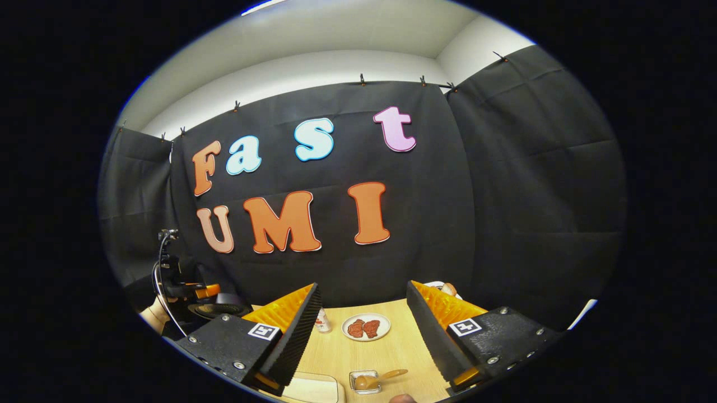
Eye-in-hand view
<question>For the log: distance between pixel column 422, row 95 and pixel column 379, row 181? Measure in metres. Reply in plain English.</question>
<answer>Taking depth into account, pixel column 422, row 95 and pixel column 379, row 181 are 0.596 metres apart.</answer>
<question>Camera-to-pixel column 478, row 148 range? Measure in metres. Reply in plain English.</question>
<answer>The camera is separated from pixel column 478, row 148 by 0.704 metres.</answer>
<question>Depth reading at pixel column 422, row 95? Measure in metres. Reply in plain English.</question>
<answer>Seen from the camera, pixel column 422, row 95 lies at a depth of 0.741 metres.</answer>
<question>Camera-to-pixel column 391, row 229 range? Measure in metres. Reply in plain English.</question>
<answer>By my estimate, pixel column 391, row 229 is 0.758 metres from the camera.</answer>
<question>How far from the camera would you say pixel column 309, row 91 is? Measure in metres. Reply in plain English.</question>
<answer>The z-distance from the camera to pixel column 309, row 91 is 0.700 metres.</answer>
<question>What's the z-distance of pixel column 396, row 230 from the camera? Measure in metres. Reply in plain English.</question>
<answer>The z-distance from the camera to pixel column 396, row 230 is 0.759 metres.</answer>
<question>Need depth of pixel column 379, row 181 from the camera. Measure in metres. Reply in plain English.</question>
<answer>The distance from the camera to pixel column 379, row 181 comes out to 0.746 metres.</answer>
